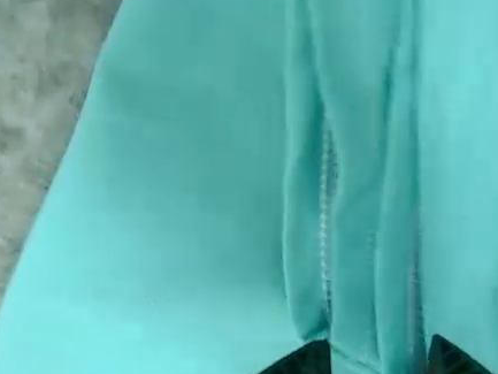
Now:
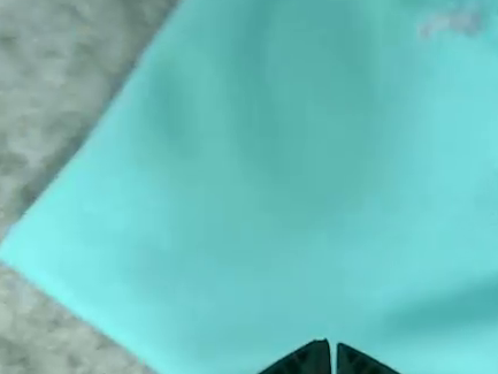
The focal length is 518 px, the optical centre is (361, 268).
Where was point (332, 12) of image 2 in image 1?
out of view
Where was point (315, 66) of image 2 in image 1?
out of view
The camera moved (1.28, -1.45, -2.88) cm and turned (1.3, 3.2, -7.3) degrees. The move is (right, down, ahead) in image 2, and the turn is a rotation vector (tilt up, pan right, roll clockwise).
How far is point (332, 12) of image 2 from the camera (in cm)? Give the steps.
In image 1: out of view, so can't triangulate
Depth ≈ 14.7 cm
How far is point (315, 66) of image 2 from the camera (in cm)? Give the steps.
In image 1: out of view, so can't triangulate
Depth ≈ 15.2 cm
